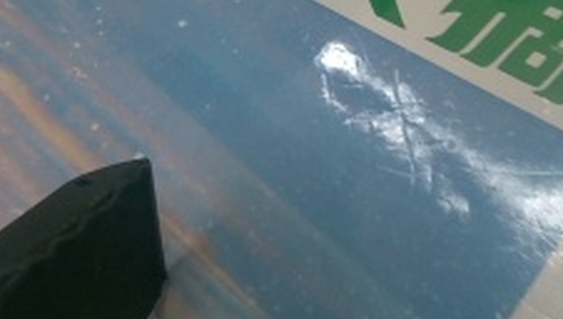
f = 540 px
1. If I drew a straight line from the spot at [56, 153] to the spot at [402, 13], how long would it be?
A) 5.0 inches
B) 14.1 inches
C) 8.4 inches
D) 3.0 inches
D) 3.0 inches
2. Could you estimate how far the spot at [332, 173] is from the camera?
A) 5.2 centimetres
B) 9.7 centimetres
B) 9.7 centimetres
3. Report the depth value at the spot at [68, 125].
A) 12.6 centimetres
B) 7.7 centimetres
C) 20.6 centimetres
A) 12.6 centimetres
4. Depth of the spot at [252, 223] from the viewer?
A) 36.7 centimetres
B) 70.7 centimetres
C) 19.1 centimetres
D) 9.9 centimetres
D) 9.9 centimetres
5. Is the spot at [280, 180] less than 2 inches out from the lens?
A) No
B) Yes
A) No
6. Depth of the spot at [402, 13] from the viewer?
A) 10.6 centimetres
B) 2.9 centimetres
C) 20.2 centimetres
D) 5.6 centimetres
A) 10.6 centimetres
